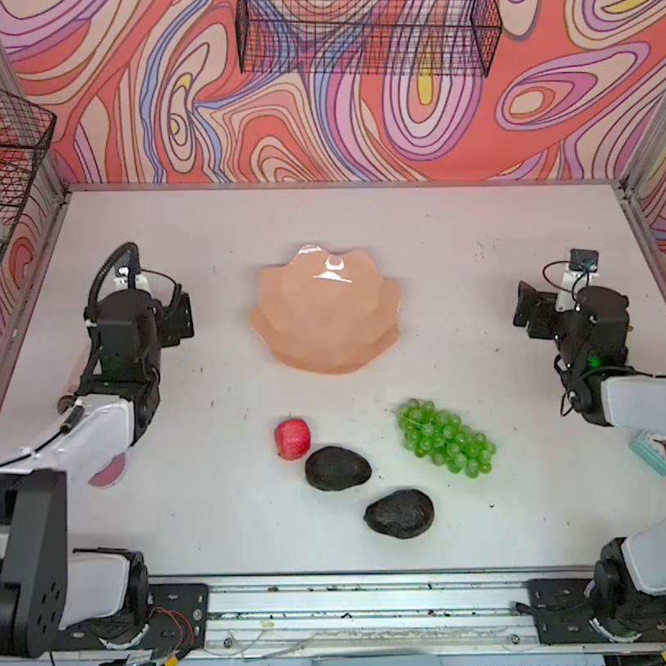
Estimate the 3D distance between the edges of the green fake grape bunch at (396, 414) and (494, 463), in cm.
14.9
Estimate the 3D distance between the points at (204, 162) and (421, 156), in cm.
44.4
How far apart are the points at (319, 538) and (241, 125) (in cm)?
73.8
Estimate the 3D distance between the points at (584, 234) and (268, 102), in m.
0.667
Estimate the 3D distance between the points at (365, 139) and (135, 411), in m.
0.739
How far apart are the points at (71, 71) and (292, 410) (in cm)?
70.4
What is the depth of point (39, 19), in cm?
99.0
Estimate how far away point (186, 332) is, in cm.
86.2
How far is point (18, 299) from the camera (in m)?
1.107
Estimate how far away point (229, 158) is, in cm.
122.8
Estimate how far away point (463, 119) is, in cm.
117.5
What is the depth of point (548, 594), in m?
0.763
